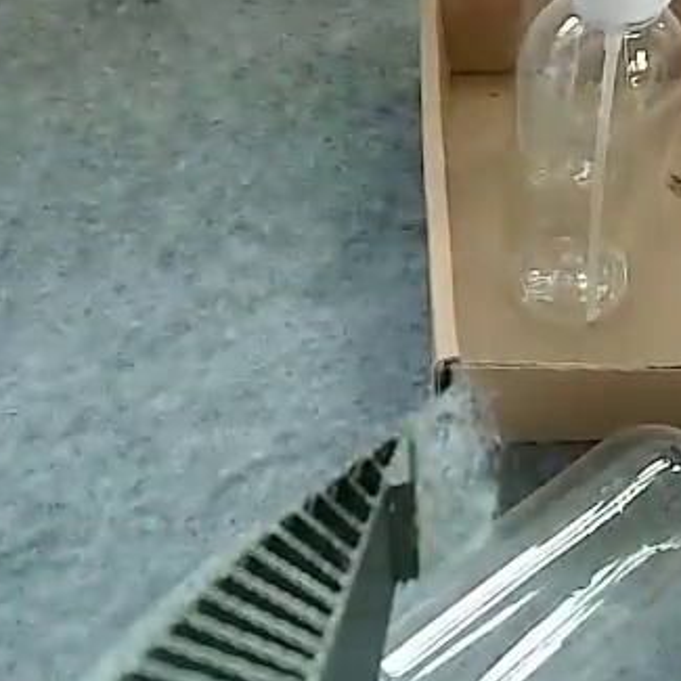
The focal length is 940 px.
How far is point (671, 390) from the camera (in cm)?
23.9
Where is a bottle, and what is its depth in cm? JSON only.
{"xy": [522, 627], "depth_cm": 23.0}
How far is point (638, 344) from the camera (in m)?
0.28
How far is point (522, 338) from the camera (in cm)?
27.6
